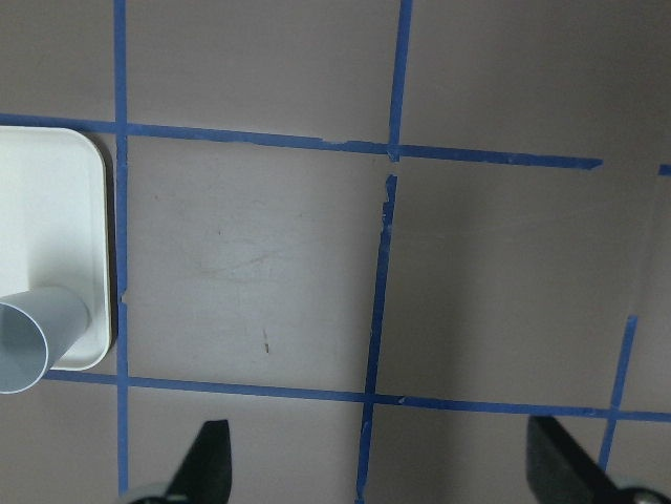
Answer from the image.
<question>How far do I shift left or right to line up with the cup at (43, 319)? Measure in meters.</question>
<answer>left by 0.245 m</answer>
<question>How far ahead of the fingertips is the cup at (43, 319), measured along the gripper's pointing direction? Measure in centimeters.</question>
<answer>21.6 cm</answer>
